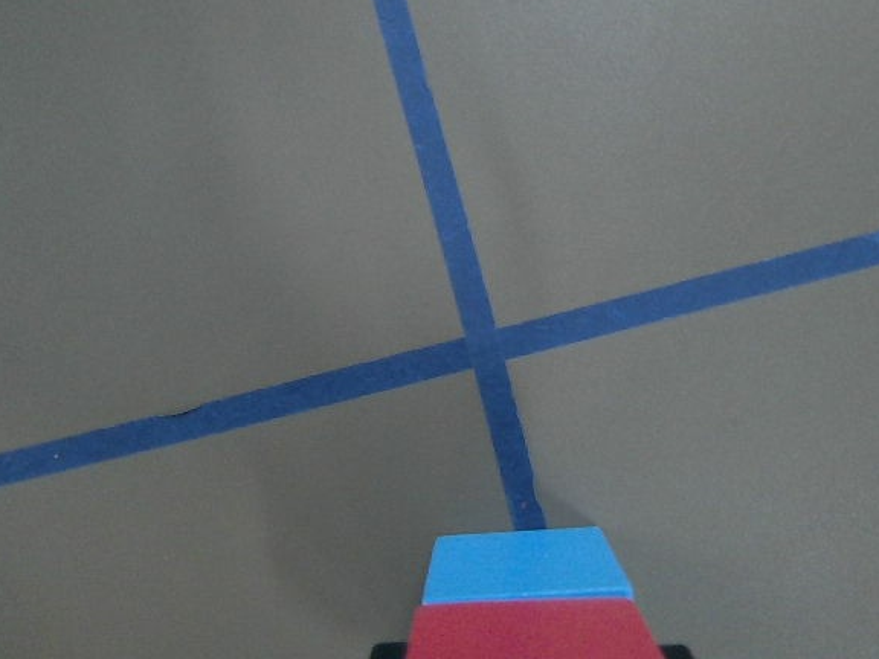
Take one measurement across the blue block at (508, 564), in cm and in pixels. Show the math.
Real size ≈ 4.8 cm
Edge pixels: (431, 567), (617, 562)
Apparent size = √((617 − 431)² + (567 − 562)²) = 186 px
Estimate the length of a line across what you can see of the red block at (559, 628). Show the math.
Real size ≈ 4.8 cm
Edge pixels: (412, 628), (647, 628)
Apparent size = 647 − 412 = 235 px
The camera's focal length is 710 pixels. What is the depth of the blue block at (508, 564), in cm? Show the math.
Distance from the camera = focal length × real size / apparent size = 710 × 4.8 / 186 = 18.3 cm
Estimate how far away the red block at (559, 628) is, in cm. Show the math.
Distance from the camera = focal length × real size / apparent size = 710 × 4.8 / 235 = 14.5 cm
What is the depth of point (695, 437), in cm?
21.4
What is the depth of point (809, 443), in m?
0.213
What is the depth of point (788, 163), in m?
0.215
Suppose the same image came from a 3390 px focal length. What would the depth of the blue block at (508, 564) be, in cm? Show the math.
Distance from the camera = focal length × real size / apparent size = 3390 × 4.8 / 186 = 87.5 cm
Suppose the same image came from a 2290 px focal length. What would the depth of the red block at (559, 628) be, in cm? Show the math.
Distance from the camera = focal length × real size / apparent size = 2290 × 4.8 / 235 = 46.8 cm
